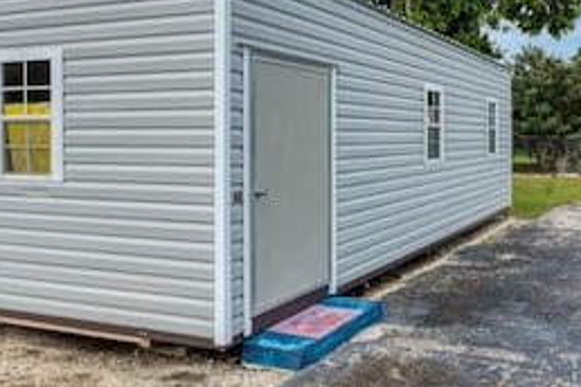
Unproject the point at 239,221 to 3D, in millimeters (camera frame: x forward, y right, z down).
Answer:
(4449, -305, 174)

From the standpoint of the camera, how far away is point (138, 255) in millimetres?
4661

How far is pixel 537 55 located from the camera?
79.6ft

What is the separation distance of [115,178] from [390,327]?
7.45 feet

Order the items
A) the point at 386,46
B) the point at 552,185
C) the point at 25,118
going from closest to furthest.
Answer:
the point at 25,118 < the point at 386,46 < the point at 552,185

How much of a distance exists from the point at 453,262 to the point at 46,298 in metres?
4.41

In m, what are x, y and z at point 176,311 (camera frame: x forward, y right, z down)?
(4.52, -0.71, 0.76)

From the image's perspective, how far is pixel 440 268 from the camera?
724 centimetres

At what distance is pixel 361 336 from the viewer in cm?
485

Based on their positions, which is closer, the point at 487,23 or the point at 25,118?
the point at 25,118

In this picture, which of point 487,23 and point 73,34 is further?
point 487,23

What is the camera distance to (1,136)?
5244mm

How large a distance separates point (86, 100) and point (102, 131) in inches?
9.9

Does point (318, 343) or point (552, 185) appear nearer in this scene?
point (318, 343)

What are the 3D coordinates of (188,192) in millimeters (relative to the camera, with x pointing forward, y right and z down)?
(4410, -632, -20)

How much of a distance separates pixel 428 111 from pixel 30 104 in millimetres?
4523

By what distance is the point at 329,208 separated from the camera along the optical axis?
219 inches

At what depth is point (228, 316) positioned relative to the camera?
4.36 metres

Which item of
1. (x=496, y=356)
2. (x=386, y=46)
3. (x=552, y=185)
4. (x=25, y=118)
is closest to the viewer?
(x=496, y=356)

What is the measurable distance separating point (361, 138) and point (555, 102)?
64.6ft

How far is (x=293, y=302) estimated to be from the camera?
5.14m

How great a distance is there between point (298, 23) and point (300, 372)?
8.34ft

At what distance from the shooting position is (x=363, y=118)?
6153mm
